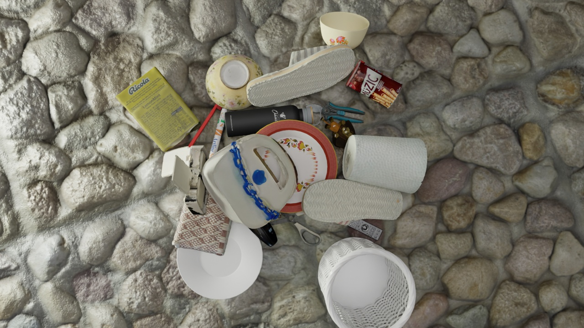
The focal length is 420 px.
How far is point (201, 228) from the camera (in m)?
0.977
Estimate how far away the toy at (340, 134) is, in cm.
102.1
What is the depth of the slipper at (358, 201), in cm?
101.5
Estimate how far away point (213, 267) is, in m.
1.021
